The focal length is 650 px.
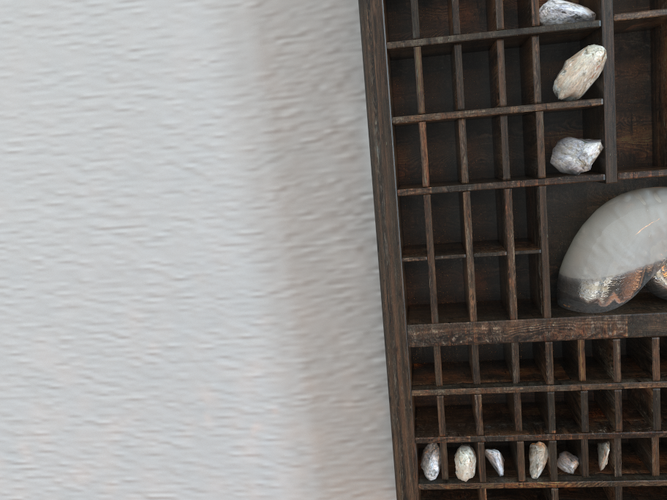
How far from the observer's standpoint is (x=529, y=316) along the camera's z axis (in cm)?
39

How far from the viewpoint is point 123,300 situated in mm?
493

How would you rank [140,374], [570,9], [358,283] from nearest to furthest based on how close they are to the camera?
[570,9]
[358,283]
[140,374]

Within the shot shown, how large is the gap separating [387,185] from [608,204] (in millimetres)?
136

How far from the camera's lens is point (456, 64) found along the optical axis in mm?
374

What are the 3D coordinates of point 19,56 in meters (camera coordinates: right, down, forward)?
(-0.23, -0.14, 0.48)

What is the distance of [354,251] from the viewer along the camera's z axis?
0.46m

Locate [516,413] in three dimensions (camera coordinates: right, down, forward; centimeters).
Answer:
(11, 10, 40)

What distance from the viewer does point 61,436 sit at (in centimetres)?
51

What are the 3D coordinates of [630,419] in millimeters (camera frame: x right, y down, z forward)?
(187, 107, 407)

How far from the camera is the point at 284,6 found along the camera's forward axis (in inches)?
17.8

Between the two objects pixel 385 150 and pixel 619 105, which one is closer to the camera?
pixel 385 150

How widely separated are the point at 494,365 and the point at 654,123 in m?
0.19

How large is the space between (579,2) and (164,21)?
0.28m

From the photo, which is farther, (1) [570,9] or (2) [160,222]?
(2) [160,222]

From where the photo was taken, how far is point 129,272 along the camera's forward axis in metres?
0.49

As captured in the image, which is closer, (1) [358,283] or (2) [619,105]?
(2) [619,105]

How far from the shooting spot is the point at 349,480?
0.48 m

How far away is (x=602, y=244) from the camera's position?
38cm

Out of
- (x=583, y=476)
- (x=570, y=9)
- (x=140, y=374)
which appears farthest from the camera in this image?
(x=140, y=374)

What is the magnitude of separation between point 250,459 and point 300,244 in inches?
6.6

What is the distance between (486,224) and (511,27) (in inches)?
5.0

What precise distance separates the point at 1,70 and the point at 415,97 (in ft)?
1.02
